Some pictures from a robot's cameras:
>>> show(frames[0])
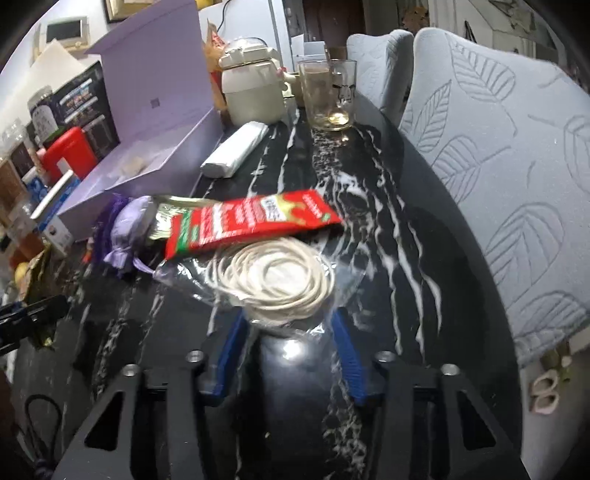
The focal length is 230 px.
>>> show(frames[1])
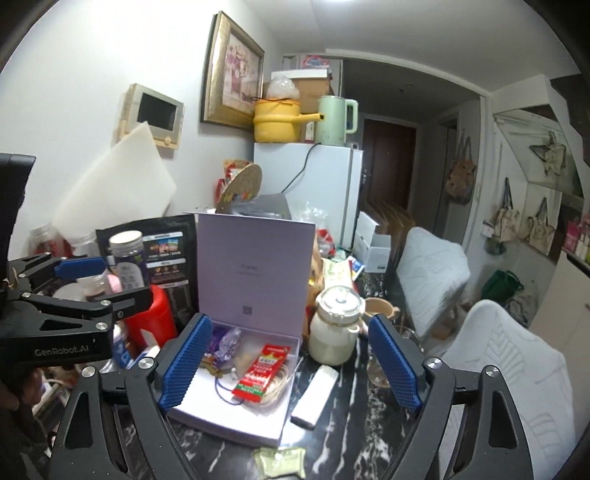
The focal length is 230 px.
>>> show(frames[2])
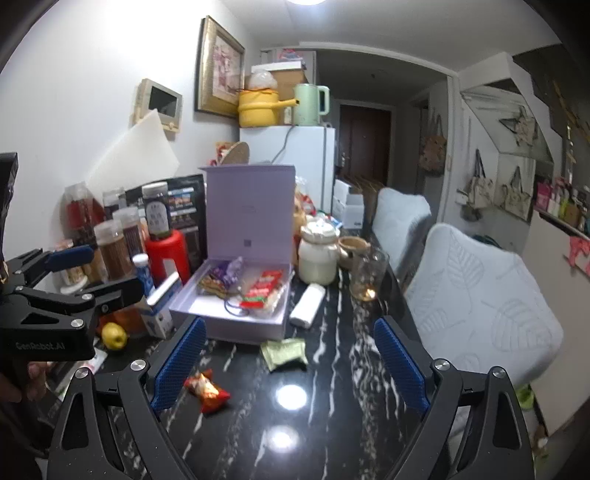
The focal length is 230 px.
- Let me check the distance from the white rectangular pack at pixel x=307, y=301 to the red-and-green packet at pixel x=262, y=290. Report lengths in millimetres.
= 99
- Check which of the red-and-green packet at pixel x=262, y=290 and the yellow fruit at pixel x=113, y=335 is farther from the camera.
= red-and-green packet
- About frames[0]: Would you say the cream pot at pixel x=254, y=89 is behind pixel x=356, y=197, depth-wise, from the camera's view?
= yes
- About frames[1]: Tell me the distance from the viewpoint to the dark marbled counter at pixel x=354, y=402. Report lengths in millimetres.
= 340
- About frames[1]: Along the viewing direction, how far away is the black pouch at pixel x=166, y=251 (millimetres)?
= 409
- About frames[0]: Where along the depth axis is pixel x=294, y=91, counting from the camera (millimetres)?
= 360
